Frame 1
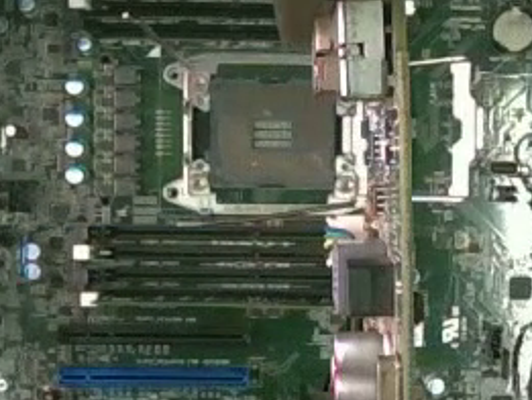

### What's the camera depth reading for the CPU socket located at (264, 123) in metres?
0.38

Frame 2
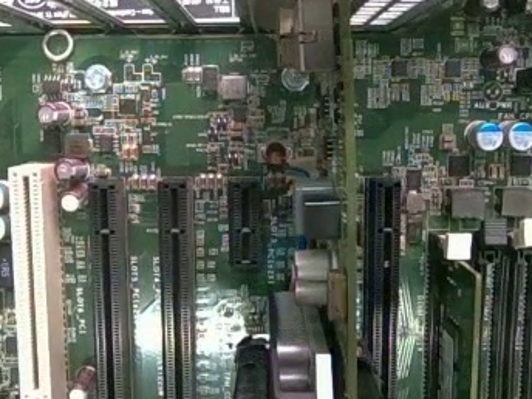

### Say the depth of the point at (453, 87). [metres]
0.18

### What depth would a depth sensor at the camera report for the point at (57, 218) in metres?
0.18

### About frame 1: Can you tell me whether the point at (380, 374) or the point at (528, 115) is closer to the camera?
point at (380, 374)

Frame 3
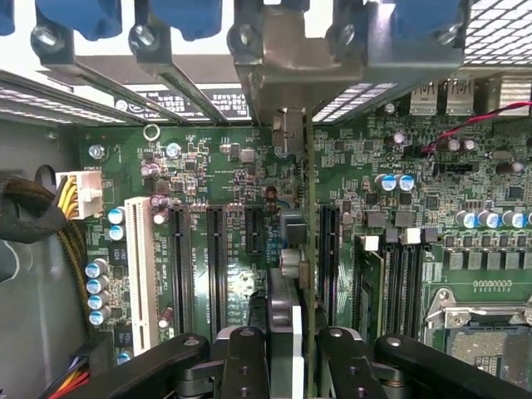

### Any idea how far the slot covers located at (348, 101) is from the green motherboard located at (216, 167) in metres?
0.09

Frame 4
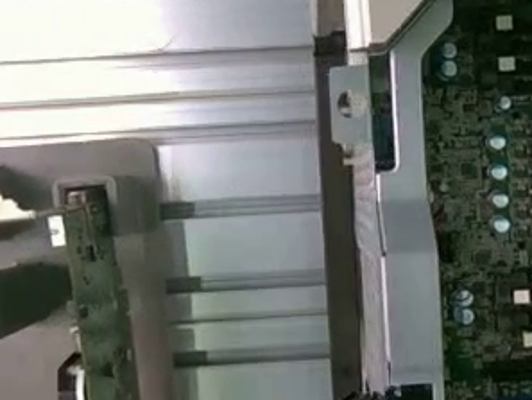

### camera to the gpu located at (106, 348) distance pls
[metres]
0.32

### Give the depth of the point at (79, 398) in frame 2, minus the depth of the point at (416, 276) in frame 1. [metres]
-0.21

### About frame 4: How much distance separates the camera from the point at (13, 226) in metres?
0.38

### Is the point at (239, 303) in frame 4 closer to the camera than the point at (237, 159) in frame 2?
Nope

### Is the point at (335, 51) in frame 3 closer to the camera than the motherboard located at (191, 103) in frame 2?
Yep

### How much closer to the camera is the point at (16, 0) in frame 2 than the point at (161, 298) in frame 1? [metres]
0.25

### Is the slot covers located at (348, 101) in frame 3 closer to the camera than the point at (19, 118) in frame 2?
Yep

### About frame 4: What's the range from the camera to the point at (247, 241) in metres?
0.38

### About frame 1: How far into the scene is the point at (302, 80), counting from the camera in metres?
0.38

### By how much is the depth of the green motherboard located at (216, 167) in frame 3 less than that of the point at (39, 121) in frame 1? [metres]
0.21

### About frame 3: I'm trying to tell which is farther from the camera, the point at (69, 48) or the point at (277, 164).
point at (277, 164)

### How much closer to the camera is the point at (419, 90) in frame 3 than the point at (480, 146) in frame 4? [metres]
0.19

